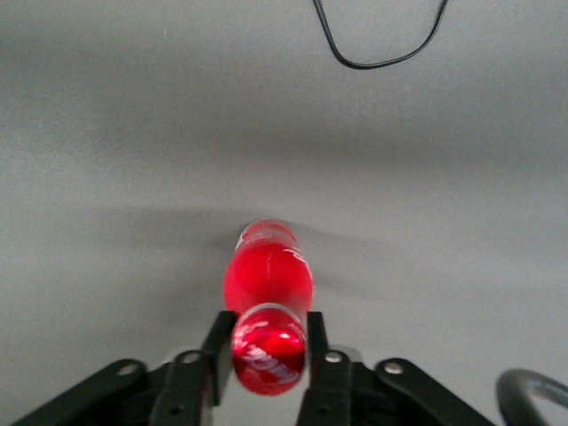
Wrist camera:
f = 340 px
- estimated depth of the spot at pixel 536,177: 29.2 centimetres
- the spot at pixel 18,267 depth from viewpoint: 29.4 centimetres
- the spot at pixel 432,96 depth (from camera): 28.3 centimetres
